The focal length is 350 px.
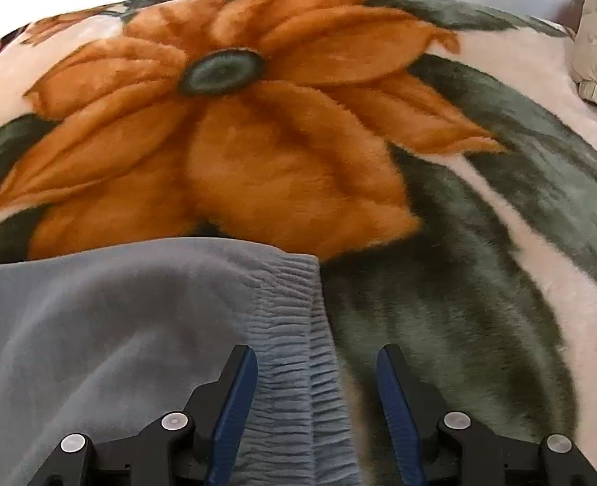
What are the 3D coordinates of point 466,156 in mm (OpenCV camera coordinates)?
(114, -61, 220)

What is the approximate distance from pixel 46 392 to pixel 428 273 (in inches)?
7.36

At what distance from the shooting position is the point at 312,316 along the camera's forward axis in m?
0.135

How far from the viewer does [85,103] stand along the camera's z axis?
29.5 cm

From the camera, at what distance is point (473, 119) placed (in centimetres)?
26.2

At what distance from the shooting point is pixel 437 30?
31.8cm

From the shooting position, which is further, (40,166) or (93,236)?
(40,166)

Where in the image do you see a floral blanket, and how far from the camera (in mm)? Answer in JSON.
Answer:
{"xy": [262, 137], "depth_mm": 247}

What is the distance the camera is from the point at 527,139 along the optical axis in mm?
241

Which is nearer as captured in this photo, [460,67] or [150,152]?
[150,152]

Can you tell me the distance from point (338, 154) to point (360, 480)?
0.182 meters

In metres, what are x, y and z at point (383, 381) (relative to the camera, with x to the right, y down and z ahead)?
(0.027, 0.044, 0.104)

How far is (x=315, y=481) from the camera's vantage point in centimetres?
10.0

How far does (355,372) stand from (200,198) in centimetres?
12.8

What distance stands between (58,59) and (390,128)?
411 mm

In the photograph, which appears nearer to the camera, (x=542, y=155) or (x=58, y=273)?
(x=58, y=273)

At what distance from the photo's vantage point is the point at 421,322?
145mm

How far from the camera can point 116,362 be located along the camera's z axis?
12.2 cm
